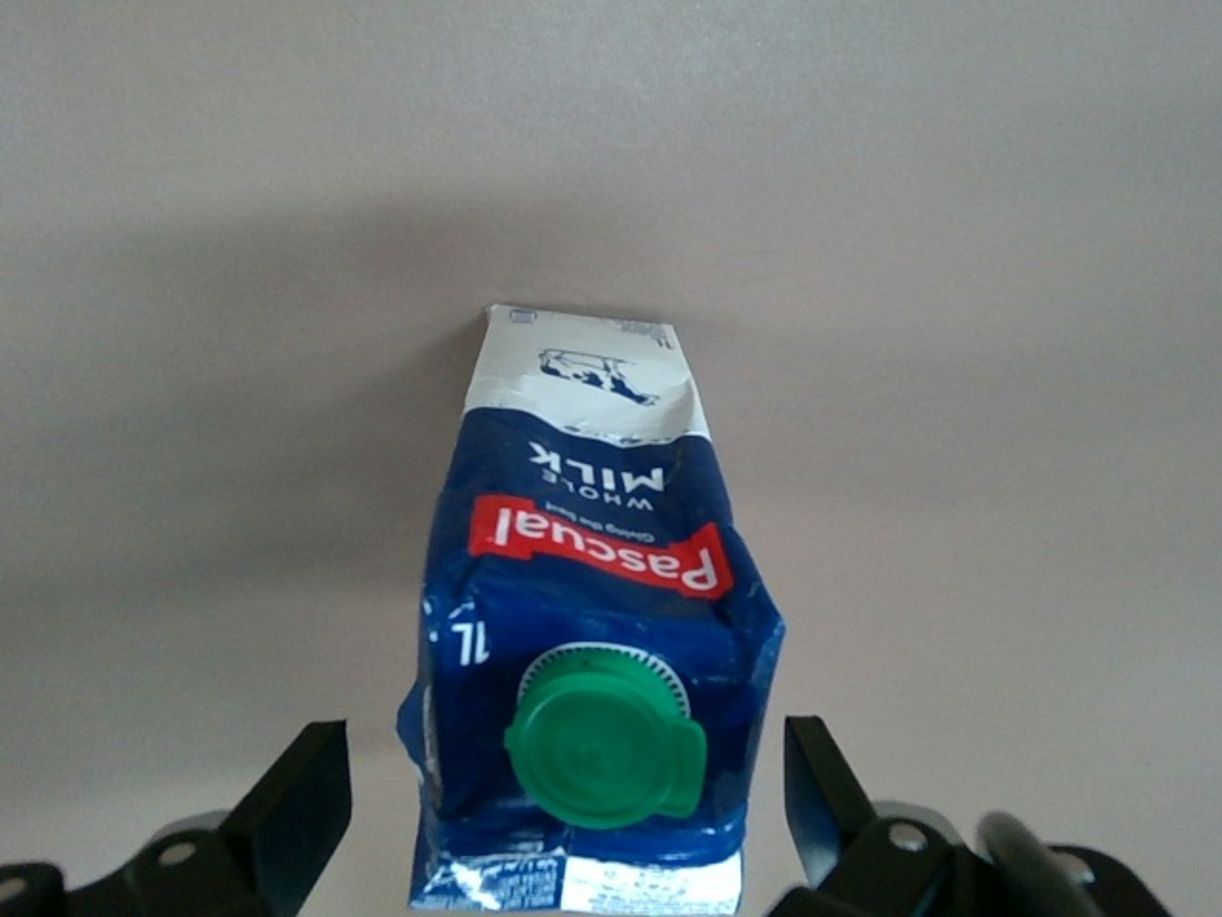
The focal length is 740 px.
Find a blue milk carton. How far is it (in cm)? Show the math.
Pixel: (583, 711)
Edges: (422, 596), (777, 654)
Apparent size = √((777 − 422)² + (654 − 596)²) = 360 px
True size ≈ 6.7 cm
Distance from the camera = focal length × true size / apparent size = 740 × 6.7 / 360 = 13.8 cm
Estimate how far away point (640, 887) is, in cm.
14.6
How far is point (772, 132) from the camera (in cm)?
28.3
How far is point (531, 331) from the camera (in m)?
0.260
